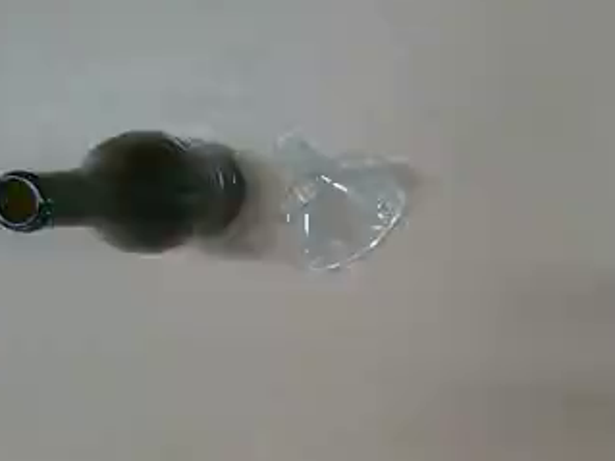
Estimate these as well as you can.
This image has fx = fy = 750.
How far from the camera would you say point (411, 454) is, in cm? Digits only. 65.5
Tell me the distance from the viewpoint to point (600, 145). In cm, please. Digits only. 61.3
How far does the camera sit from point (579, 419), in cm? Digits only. 63.1
